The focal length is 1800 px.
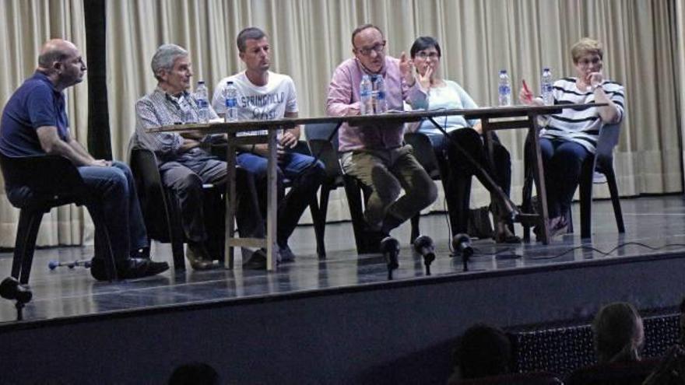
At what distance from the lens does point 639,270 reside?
6470 mm

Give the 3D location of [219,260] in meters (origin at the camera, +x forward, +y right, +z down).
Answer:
(8.22, -0.56, 0.31)

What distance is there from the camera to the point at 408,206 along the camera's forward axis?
8460mm

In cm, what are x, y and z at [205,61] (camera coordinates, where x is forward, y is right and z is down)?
(1260, -96, -92)

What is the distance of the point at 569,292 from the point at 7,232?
6.11 meters

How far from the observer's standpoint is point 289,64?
13.1 m

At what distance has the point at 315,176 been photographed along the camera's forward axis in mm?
8274

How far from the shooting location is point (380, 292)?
594 centimetres

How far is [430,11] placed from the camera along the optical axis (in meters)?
13.9

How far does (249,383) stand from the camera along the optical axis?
560 centimetres

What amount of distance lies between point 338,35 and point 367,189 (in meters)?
4.99

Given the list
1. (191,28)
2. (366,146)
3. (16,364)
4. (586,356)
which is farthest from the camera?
(191,28)

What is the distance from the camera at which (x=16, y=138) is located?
23.3 feet

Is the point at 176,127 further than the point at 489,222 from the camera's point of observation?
No

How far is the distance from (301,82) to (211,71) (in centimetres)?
83

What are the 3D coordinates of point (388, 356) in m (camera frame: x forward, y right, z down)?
(5.92, 0.15, 0.54)

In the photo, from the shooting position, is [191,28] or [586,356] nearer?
[586,356]

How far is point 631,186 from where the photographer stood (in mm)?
14858

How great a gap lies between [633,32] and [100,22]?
704 cm

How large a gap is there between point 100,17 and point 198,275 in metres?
2.16

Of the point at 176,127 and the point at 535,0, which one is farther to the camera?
the point at 535,0

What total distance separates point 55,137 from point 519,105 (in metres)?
2.22

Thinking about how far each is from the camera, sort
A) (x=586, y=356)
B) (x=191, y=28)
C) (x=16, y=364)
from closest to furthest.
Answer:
(x=16, y=364), (x=586, y=356), (x=191, y=28)
